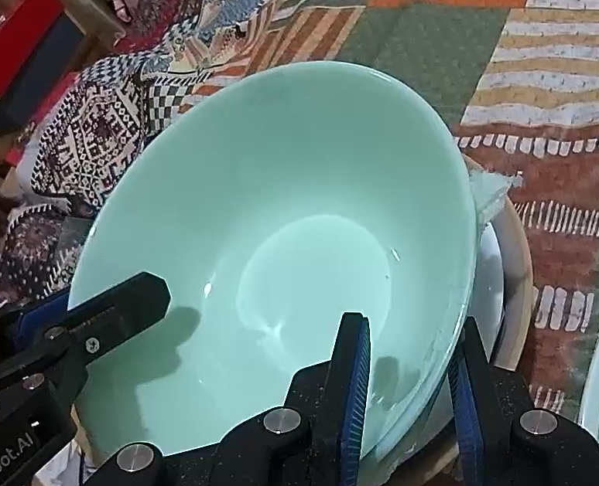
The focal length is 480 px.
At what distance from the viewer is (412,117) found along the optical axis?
129mm

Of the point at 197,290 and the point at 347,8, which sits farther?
the point at 347,8

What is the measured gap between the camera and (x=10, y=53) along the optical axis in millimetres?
789

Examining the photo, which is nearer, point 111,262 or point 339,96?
point 339,96

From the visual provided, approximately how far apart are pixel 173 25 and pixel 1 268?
474mm

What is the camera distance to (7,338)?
15.6 cm

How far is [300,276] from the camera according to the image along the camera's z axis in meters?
0.17

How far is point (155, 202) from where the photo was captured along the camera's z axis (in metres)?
0.18

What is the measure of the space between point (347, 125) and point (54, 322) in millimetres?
117

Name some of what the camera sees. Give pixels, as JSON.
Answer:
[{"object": "white dish", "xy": [490, 280]}]

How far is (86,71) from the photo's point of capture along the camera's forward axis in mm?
759

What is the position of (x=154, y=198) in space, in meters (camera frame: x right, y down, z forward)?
(-0.058, -0.016, 0.182)

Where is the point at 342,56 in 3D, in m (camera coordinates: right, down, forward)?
(0.025, -0.122, 0.296)

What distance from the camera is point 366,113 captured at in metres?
0.15

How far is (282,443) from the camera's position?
0.248ft

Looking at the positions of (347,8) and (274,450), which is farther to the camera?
(347,8)

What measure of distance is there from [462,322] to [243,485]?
2.18 inches

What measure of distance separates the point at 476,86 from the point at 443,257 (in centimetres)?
14.5
